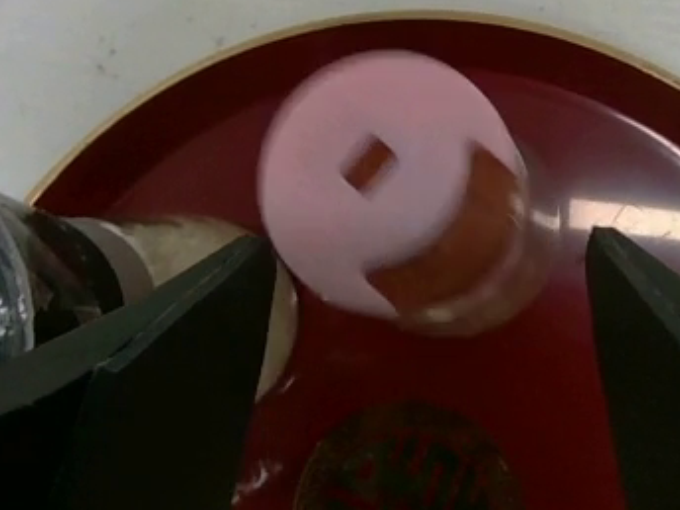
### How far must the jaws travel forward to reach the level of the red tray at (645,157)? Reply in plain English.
70 mm from the fingertips.

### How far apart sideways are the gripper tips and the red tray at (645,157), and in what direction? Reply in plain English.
About 64 mm to the right.

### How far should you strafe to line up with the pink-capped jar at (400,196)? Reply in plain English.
For the pink-capped jar at (400,196): 4 mm to the left.

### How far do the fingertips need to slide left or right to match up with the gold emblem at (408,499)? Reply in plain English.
Approximately 9 mm to the left.

